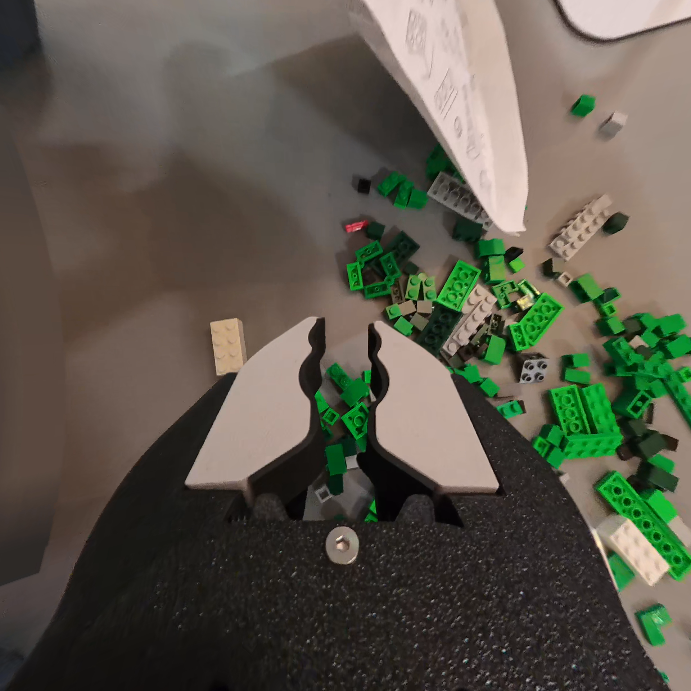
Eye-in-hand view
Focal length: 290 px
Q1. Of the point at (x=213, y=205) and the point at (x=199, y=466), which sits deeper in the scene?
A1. point at (x=213, y=205)

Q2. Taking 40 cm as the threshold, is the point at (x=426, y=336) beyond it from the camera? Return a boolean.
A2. false

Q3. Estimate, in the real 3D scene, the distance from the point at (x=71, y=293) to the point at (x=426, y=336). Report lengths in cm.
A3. 22.2

